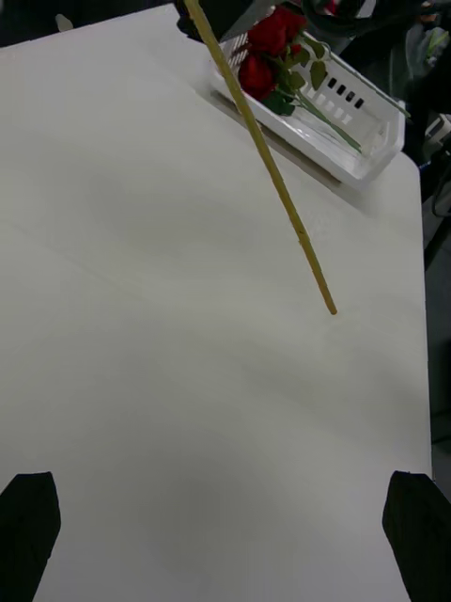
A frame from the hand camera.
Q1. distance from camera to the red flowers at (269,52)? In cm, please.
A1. I'd estimate 67.7cm.

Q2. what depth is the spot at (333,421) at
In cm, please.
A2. Around 39.6cm.

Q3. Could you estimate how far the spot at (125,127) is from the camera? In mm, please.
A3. 507mm.

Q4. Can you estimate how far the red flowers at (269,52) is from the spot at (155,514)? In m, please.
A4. Close to 0.754m.

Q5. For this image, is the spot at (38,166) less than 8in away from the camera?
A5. nope

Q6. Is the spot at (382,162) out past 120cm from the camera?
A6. nope

